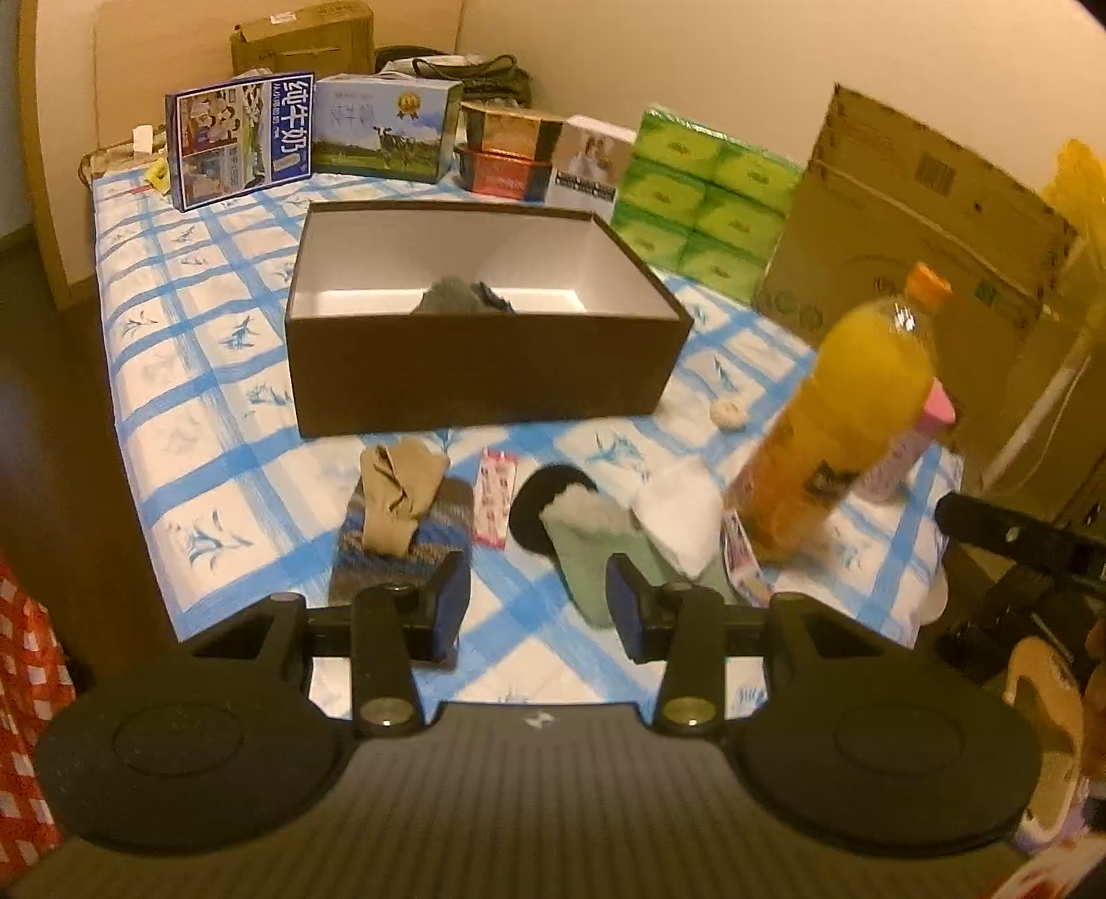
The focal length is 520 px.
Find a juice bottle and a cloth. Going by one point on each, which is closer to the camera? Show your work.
Juice bottle: at (865, 391), depth ≈ 28.6 cm
Cloth: at (401, 476), depth ≈ 35.1 cm
Compare the depths: 28.6 < 35.1
Answer: juice bottle
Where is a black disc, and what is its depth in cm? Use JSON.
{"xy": [547, 482], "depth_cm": 41.6}
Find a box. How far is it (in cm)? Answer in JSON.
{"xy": [593, 341], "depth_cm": 41.9}
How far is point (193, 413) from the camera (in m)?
0.393
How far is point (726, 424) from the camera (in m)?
0.518
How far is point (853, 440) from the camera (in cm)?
30.6
